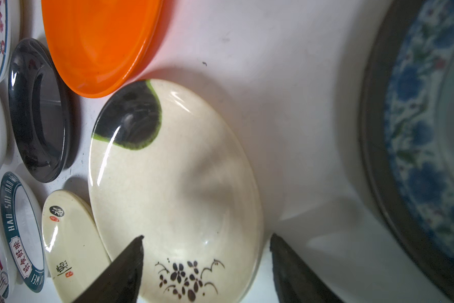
Operator: Using clock directions with 12 straight ahead, is the cream plate seen at (77, 257) nearer 3 o'clock or 9 o'clock for someone behind the camera facing the same way?
Robot: 9 o'clock.
Operator: If the goal is to get the black plate seen at (38, 95) nearer the photo's vertical midline, should I tap its right or left side?
Robot: Left.
Operator: Which side edge, right or left, could the black plate seen at (38, 95) reach only after the longer sideways trip?
Robot: Right.
